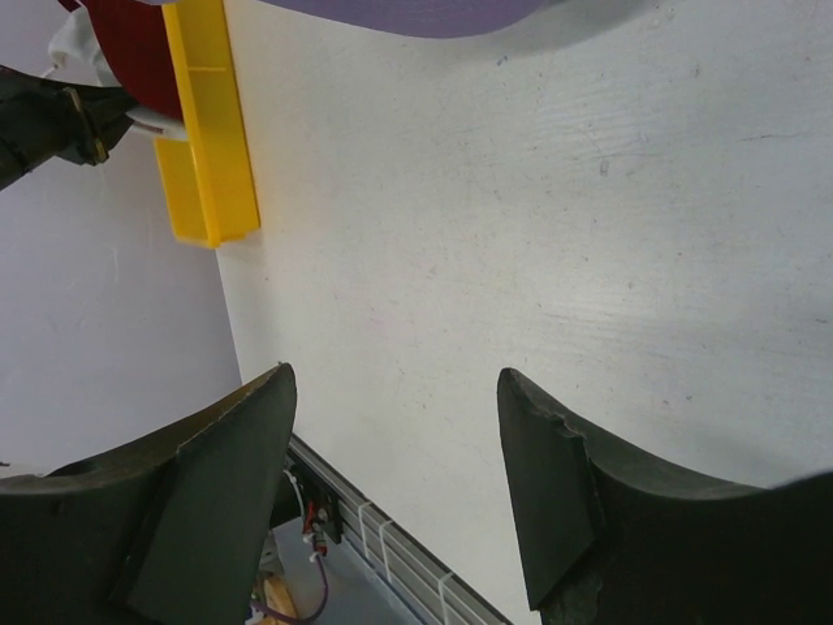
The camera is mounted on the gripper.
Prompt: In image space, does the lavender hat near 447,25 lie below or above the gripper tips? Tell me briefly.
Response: The lavender hat near 447,25 appears above the gripper tips in the 2D image.

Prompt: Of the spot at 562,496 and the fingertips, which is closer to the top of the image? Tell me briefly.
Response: The fingertips are nearer the top of the image than the spot at 562,496.

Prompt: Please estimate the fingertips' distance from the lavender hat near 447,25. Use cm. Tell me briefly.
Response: 13.5 centimeters.

